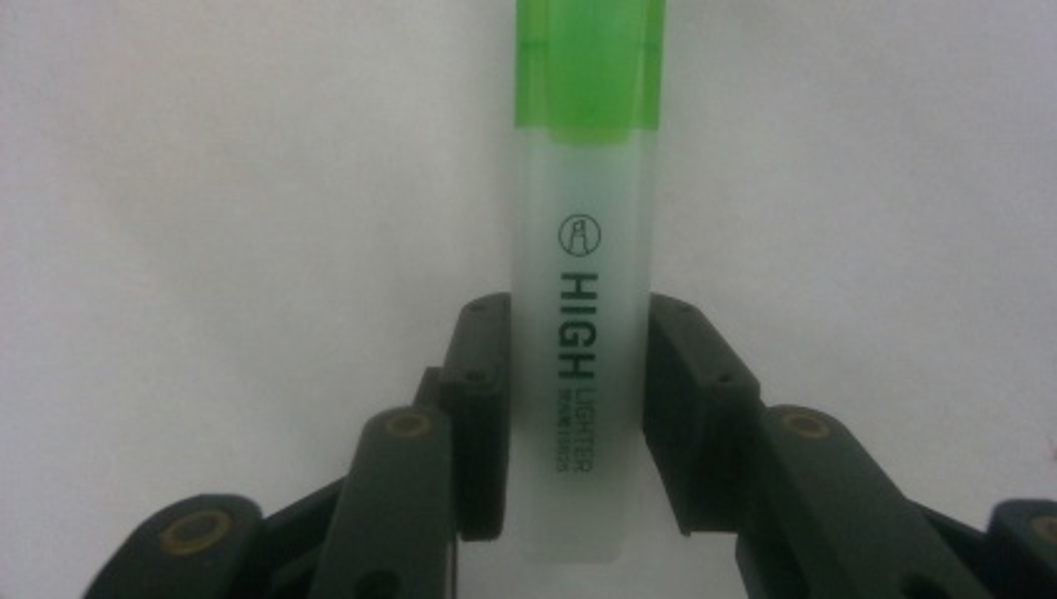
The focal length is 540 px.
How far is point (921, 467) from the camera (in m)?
0.124
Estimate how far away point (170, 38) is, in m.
0.128
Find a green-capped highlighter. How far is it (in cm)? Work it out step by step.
Position in the image: (589, 41)
Endpoints: (515, 277), (647, 282)
Size in pixels = √((647 - 515)² + (282 - 277)²) = 132 px
Physical size ≈ 2.1 cm
Distance from the camera = focal length × physical size / size in pixels = 540 × 2.1 / 132 = 8.6 cm
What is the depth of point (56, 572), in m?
0.139
